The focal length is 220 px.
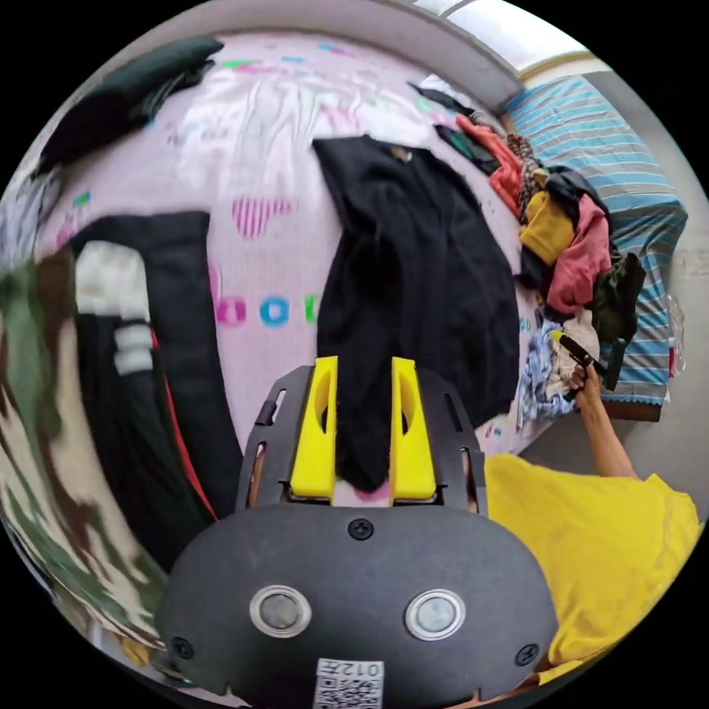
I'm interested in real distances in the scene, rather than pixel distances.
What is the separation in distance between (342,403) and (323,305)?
129 mm

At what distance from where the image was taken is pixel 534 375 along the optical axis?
51.2 cm

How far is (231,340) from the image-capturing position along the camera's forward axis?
0.788 ft

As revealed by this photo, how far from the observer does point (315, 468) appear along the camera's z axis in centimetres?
6.6

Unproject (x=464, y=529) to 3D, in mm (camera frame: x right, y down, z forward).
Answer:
(29, 46, 42)

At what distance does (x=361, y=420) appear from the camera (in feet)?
0.938

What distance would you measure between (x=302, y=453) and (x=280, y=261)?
0.260 meters

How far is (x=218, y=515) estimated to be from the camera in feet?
0.644

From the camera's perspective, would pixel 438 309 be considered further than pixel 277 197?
Yes

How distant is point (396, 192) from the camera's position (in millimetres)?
329

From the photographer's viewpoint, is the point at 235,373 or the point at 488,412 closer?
the point at 235,373

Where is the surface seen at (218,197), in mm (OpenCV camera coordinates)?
(-192, -224, 228)

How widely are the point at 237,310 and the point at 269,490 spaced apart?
239 mm

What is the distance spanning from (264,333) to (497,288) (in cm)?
50.4

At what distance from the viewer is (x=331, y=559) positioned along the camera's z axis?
3.7 centimetres

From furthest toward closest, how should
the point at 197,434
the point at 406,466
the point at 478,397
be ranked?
the point at 478,397
the point at 197,434
the point at 406,466

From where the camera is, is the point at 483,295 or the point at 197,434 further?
the point at 483,295

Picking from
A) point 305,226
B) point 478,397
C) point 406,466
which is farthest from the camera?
point 478,397

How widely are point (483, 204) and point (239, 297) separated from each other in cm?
68.7

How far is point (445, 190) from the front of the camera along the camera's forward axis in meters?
0.393

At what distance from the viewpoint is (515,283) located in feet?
1.742

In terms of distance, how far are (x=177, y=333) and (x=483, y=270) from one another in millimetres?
561

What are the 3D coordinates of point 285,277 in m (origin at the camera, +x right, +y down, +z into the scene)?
(-0.089, -0.099, 0.265)
